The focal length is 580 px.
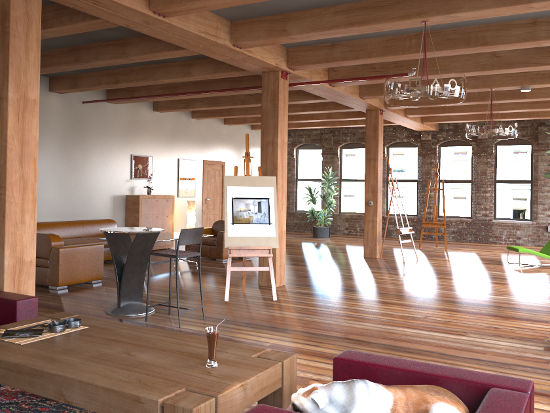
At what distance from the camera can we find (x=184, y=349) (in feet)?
10.0

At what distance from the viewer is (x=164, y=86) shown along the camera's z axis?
11.0 meters

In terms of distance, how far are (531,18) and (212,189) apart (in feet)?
32.7

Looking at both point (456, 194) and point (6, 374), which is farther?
point (456, 194)

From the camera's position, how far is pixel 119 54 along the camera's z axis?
769cm

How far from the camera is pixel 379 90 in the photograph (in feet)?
34.6

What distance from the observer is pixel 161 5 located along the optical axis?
5.48 meters

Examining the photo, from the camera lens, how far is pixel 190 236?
5946mm

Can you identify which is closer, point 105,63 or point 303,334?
point 303,334

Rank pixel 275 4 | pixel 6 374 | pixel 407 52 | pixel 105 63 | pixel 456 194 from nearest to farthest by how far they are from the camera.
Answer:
1. pixel 6 374
2. pixel 275 4
3. pixel 407 52
4. pixel 105 63
5. pixel 456 194

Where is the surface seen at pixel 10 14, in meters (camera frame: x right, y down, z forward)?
(-2.04, -1.47, 4.33)

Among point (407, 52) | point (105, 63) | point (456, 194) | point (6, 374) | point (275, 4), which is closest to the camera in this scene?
point (6, 374)

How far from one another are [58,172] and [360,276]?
5.88 m

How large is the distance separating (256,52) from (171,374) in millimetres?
5490

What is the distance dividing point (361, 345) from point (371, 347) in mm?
101

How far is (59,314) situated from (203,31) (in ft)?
12.3

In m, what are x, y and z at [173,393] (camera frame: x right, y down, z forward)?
(-0.42, 0.77, 2.41)

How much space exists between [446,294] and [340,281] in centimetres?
162

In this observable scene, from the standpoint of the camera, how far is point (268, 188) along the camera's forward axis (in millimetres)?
7625

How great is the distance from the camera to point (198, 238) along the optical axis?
240 inches

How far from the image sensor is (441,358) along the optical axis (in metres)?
4.99

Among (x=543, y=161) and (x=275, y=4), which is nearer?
(x=275, y=4)

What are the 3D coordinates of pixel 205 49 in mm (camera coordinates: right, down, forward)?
(-849, -1910, 6963)
